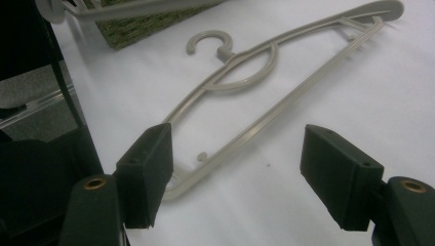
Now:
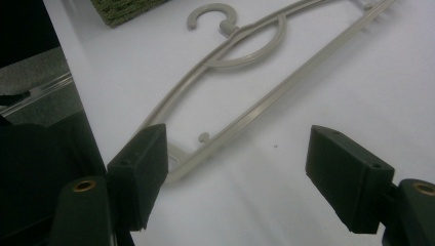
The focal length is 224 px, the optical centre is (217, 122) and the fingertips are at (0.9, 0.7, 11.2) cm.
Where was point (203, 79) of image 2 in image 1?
[201, 101]
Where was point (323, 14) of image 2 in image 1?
[312, 43]
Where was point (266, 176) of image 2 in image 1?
[259, 193]
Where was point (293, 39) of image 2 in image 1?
[285, 65]
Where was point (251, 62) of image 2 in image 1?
[247, 85]
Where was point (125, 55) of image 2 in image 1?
[128, 77]
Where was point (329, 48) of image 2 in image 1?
[317, 75]
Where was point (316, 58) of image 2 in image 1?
[305, 84]
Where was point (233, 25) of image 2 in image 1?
[229, 51]
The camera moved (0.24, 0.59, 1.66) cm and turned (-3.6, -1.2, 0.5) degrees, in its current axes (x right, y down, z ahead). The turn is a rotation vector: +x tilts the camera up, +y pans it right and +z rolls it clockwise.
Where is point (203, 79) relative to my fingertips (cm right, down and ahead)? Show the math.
In image 1: (201, 101)
Lens distortion: small
Without the rotation = (201, 101) rotated by (3.6, 1.2, -0.5) degrees = (205, 87)
Shift in y = 87 - 79 = 8 px, too small to triangulate
Estimated depth ≈ 24.6 cm
Right of the camera = (x - centre x) · depth / focal length = (203 - 217) · 24.6 / 224 = -1.5 cm
Down from the camera = (y - centre y) · depth / focal length = (79 - 122) · 24.6 / 224 = -4.7 cm
From the fingertips = (right, down, depth) - fingertips = (-1.5, -4.7, 24.6) - (0.9, 0.7, 11.2) = (-2.4, -5.4, 13.4) cm
Between the fingers? no
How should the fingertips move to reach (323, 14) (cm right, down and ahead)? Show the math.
In image 1: (312, 43)
Lens distortion: small
Without the rotation = (312, 43) rotated by (3.6, 1.2, -0.5) degrees = (319, 25)
Shift in y = 25 - 14 = 11 px
Pixels from centre = 25 - 122 = -97 px
Depth = (focal length · move down - pixels from centre · move ahead) / shift = (224 · 0.59 - (-97) · 1.66) / 11 = (132.16 - (-161.02)) / 11 = 293.18 / 11 = 26.7 cm
Right of the camera ≈ 12.8 cm
Down from the camera ≈ -13.0 cm
From the fingertips = (right, down, depth) - fingertips = (12.8, -13.0, 26.7) - (0.9, 0.7, 11.2) = (11.9, -13.7, 15.5) cm
Between the fingers? no
